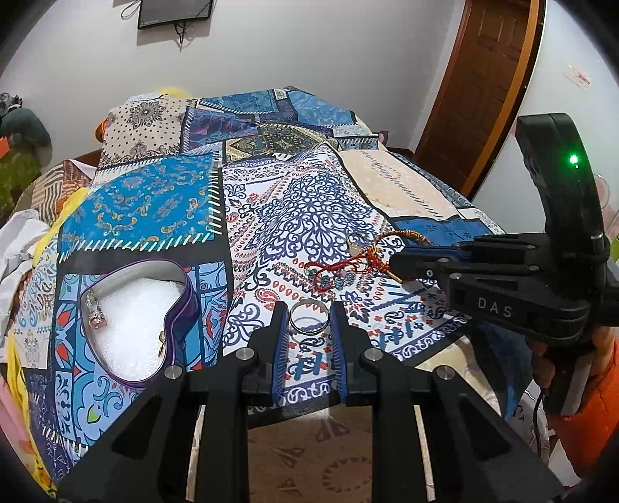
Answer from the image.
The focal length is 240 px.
(1) Of the two, the patchwork cloth seen at (x=310, y=209) and the spot at pixel (x=266, y=190), which is closest to the camera?
Solution: The patchwork cloth seen at (x=310, y=209)
(2) Which one is deeper in the image, the spot at pixel (x=270, y=441) or the spot at pixel (x=302, y=211)?
Solution: The spot at pixel (x=302, y=211)
(3) Which is closer: the purple heart-shaped box seen at (x=190, y=297), the spot at pixel (x=412, y=141)?
Solution: The purple heart-shaped box seen at (x=190, y=297)
(4) What's the z-distance of the spot at pixel (x=141, y=222) from the camera in centimeters? Roughly is fine. Say it as you would aloud.
Solution: Twenty-two centimetres
